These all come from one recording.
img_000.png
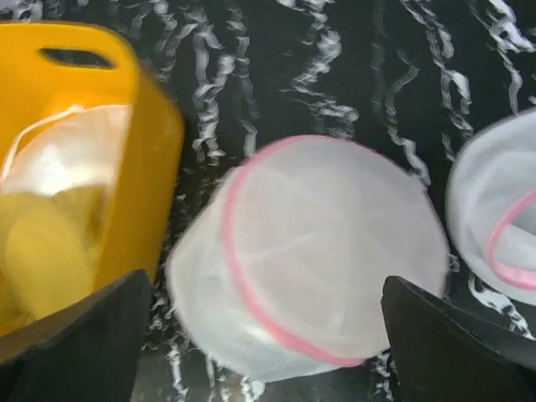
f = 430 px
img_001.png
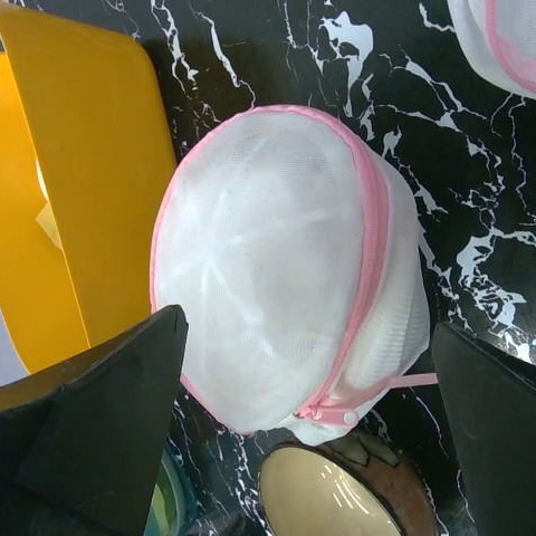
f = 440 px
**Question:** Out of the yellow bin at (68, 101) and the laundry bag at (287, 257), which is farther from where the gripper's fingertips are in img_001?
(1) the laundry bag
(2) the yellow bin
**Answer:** (2) the yellow bin

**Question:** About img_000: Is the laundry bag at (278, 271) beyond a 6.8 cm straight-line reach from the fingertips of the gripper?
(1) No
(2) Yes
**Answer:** (2) Yes

